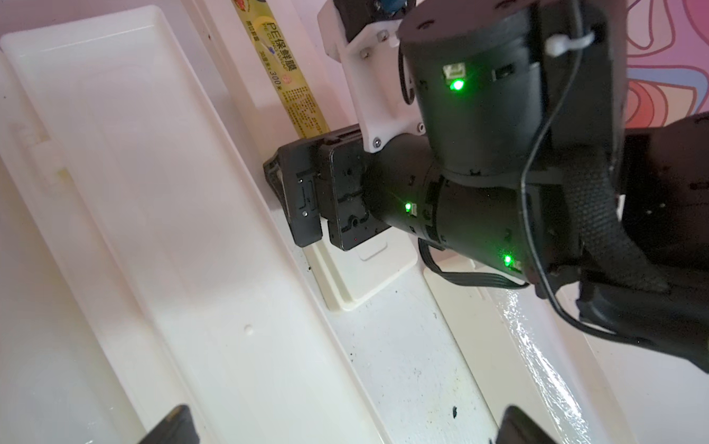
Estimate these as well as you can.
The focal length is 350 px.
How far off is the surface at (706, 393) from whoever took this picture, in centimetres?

52.7 centimetres

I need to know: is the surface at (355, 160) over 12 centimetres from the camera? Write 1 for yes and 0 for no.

1

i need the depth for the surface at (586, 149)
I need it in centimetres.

12.5 centimetres

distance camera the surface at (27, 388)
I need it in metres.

0.145 metres

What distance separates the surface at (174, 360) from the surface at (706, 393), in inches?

28.1 inches

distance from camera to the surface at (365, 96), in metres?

0.203 metres

